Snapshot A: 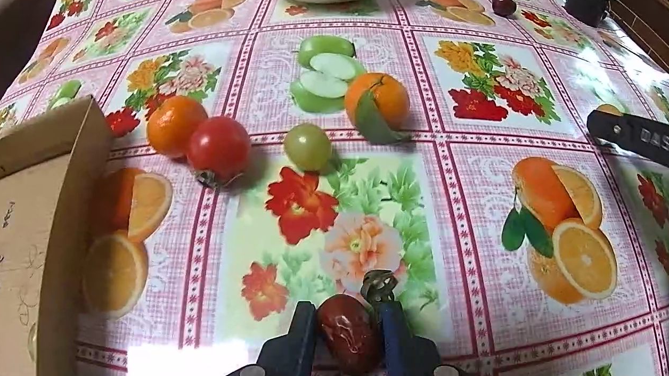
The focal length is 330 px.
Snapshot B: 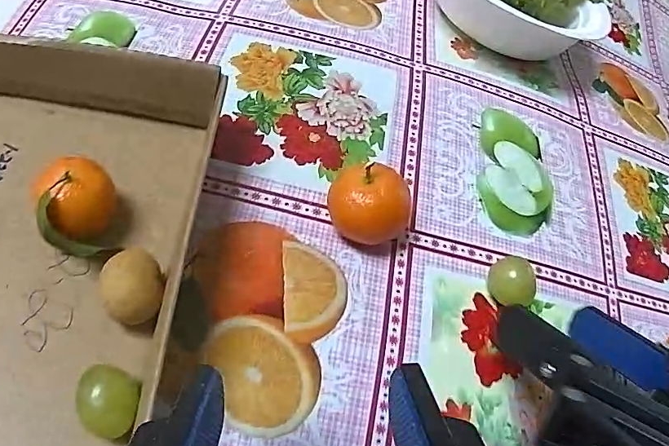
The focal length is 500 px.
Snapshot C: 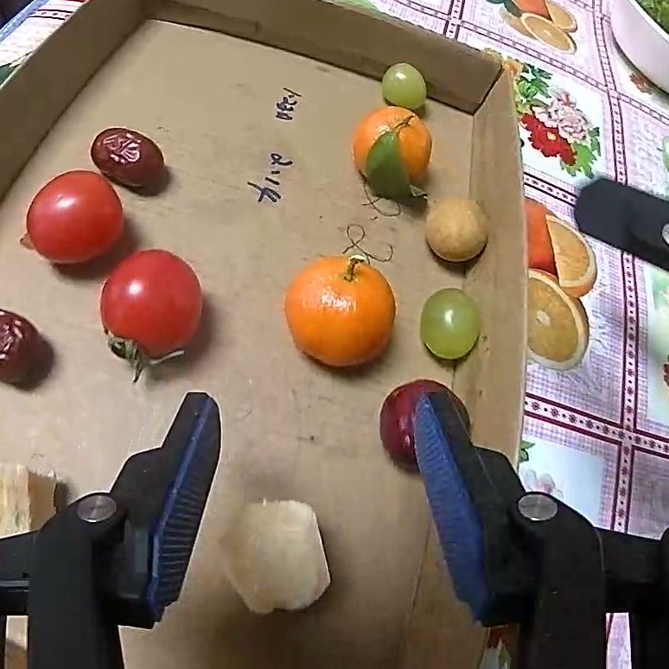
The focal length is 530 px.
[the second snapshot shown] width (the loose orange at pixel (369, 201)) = 3.5 cm.
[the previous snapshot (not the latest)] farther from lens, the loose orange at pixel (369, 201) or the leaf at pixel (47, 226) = The loose orange.
